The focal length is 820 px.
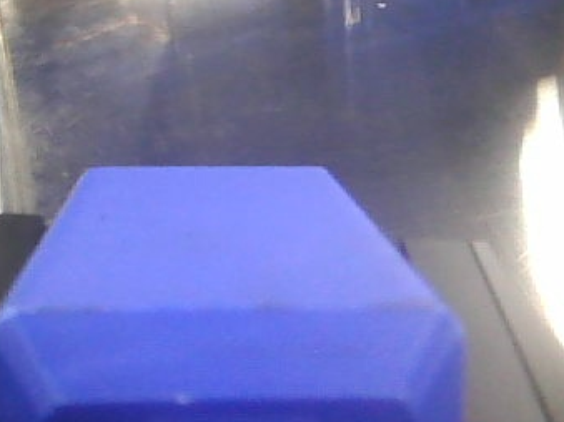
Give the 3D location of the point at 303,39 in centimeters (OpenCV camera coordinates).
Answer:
(1.4, -10.9, 51.6)

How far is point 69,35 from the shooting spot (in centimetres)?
49.3

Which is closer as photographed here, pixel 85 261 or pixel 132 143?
pixel 85 261

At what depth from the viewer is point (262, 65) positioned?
0.49 meters

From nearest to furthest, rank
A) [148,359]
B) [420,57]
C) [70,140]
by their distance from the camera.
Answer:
[148,359]
[70,140]
[420,57]

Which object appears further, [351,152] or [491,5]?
[491,5]

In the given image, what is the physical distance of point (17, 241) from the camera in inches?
4.19

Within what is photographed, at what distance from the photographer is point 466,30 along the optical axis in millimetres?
539

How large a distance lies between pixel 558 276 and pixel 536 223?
3.2 cm

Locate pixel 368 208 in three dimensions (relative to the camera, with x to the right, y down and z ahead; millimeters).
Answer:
(44, -2, 429)

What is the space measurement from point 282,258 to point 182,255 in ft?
0.04

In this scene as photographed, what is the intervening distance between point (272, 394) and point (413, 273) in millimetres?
23

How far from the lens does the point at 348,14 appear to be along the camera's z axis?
0.54 metres

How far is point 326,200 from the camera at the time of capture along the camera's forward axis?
0.379 ft

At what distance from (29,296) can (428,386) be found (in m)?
0.04

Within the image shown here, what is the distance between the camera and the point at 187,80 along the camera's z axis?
0.48m

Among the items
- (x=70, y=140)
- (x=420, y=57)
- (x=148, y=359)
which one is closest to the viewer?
(x=148, y=359)

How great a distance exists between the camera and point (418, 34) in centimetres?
53.1

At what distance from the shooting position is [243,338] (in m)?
0.07

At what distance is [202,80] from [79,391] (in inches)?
16.62

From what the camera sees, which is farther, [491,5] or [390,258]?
[491,5]

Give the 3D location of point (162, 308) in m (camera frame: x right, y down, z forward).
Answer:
(-0.011, 0.009, 0.076)

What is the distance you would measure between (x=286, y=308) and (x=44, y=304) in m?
0.02
